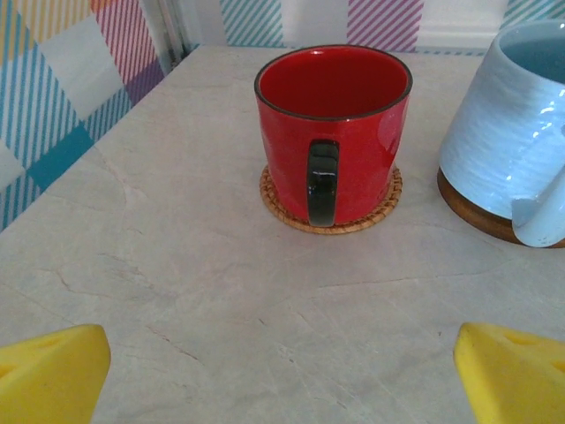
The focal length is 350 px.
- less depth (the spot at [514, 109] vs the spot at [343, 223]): the spot at [514, 109]
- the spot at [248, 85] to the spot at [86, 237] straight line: 9.4 inches
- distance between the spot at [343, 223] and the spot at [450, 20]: 13.0 inches
